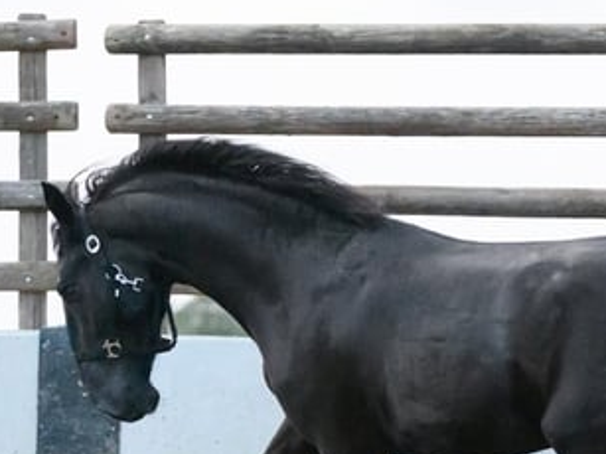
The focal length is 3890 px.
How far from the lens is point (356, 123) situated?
55.5 feet

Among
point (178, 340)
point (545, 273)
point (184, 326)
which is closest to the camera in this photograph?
point (545, 273)

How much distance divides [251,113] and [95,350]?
3.21 meters

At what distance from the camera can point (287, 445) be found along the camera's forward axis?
14.1 metres

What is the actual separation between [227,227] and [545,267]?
5.10 feet

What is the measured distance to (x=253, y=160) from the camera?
14.5 metres

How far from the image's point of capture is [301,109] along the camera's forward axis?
17046mm

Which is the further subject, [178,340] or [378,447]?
[178,340]

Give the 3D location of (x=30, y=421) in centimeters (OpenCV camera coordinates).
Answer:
(-116, 83, 1661)

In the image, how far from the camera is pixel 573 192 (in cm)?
1657

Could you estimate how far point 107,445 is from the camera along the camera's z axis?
16.5 meters

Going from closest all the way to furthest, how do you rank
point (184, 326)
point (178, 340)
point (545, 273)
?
point (545, 273), point (178, 340), point (184, 326)

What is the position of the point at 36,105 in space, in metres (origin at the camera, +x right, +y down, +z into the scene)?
(-1.18, -0.54, 17.31)

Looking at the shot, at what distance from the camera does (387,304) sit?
44.5 feet

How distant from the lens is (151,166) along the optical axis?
14.5m

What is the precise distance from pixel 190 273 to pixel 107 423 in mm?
2246

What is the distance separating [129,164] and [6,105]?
3.01 metres

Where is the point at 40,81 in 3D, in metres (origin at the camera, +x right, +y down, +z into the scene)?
(-1.18, -0.65, 17.53)

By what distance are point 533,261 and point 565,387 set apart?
62 centimetres

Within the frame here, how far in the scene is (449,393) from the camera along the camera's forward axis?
1321cm

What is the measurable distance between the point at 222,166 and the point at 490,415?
5.87 feet

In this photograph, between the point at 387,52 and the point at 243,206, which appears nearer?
the point at 243,206
